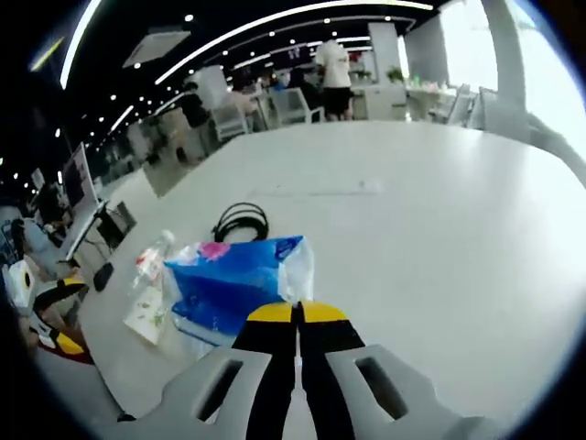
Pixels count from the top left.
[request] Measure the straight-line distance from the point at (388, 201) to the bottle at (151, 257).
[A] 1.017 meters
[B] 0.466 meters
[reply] B
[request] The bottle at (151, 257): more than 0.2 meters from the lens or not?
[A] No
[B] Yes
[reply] B
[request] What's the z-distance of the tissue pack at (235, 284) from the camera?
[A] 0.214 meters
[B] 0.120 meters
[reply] B
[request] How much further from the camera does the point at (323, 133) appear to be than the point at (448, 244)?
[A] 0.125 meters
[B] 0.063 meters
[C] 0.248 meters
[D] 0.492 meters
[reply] D
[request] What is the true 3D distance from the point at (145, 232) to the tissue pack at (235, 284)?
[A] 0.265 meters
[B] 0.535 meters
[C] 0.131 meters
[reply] B
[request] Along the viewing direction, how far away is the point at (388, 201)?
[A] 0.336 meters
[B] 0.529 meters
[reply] A
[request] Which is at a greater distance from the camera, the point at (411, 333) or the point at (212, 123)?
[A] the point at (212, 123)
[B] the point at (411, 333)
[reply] A
